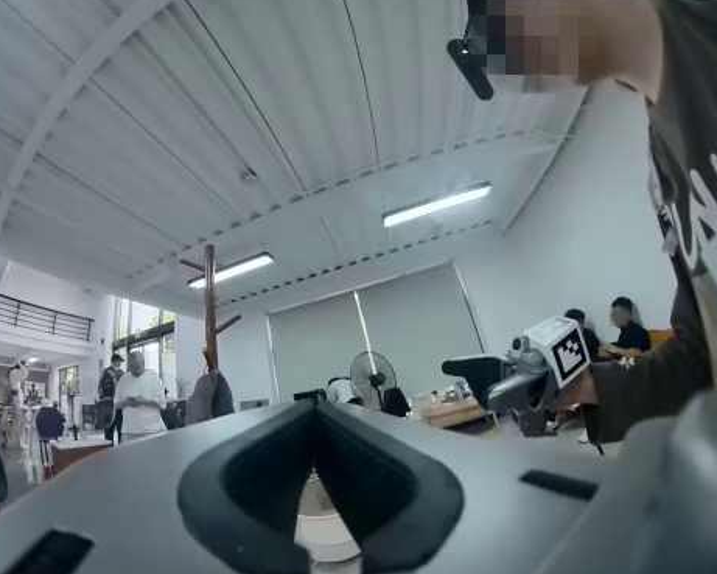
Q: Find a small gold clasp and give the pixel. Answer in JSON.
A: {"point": null}
